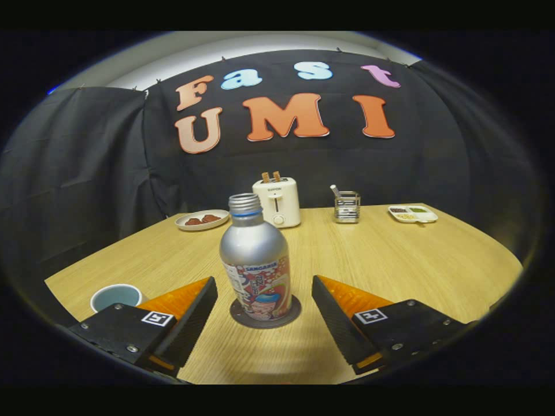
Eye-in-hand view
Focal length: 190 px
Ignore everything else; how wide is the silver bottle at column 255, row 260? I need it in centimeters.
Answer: Around 6.9 cm.
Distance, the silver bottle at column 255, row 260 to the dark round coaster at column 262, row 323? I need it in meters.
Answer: Around 0.126 m.
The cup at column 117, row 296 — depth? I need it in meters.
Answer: Around 0.154 m.
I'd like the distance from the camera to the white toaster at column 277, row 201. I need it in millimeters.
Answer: Around 592 mm.
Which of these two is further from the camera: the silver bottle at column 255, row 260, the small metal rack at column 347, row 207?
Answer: The small metal rack.
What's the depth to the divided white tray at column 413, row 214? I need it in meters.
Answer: Around 0.460 m.
